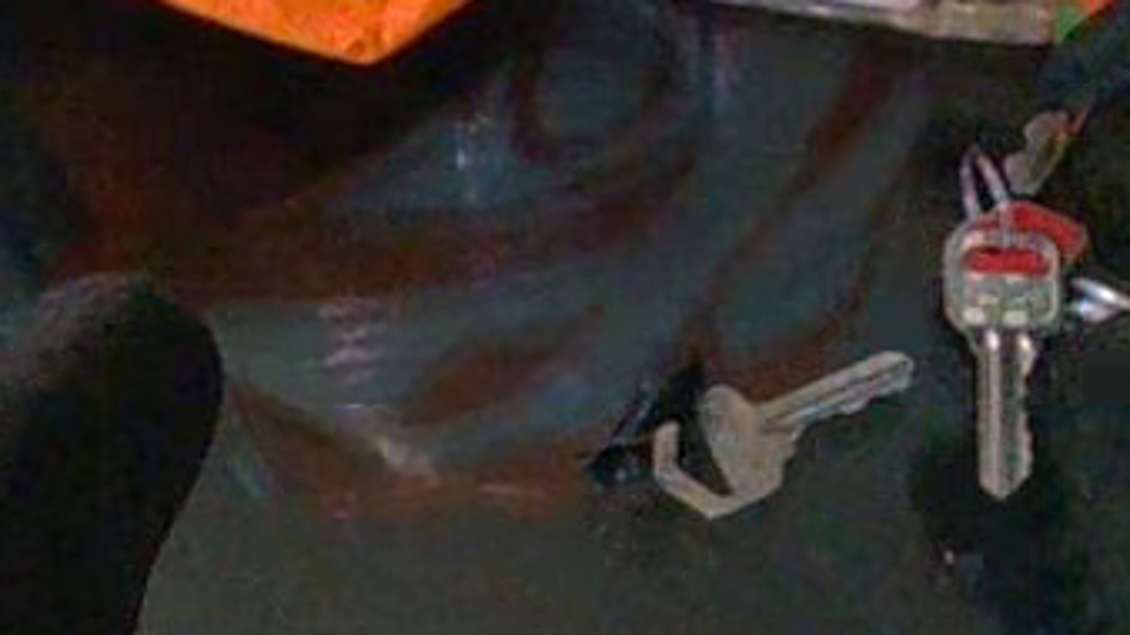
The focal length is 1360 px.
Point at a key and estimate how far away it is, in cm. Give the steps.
Pixel: (1004, 275)
Opposite edges: (1004, 218), (1004, 496)
Size in pixels = 496 - 218 = 278 px
Physical size ~ 4.7 cm
Distance from the camera = focal length * physical size / size in pixels = 1360 * 4.7 / 278 = 23.0 cm
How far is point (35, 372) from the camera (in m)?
0.078
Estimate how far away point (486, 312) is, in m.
0.248
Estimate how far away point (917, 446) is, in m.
0.215
